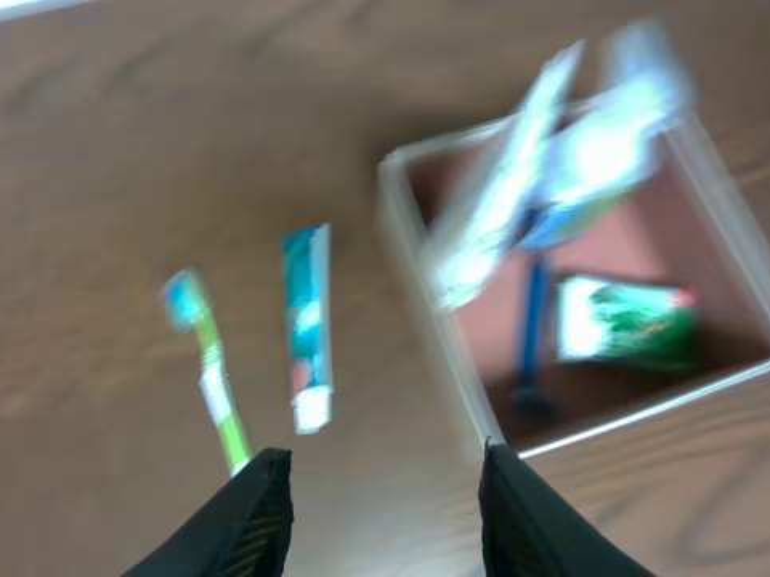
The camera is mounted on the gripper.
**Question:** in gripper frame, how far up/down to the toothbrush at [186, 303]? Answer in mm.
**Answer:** 104mm down

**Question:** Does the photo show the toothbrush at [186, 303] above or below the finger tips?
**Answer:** above

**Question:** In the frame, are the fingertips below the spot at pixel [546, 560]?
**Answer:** no

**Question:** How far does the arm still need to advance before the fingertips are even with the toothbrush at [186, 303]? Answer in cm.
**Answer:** approximately 26cm

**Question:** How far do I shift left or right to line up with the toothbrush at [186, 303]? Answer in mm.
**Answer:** 138mm left

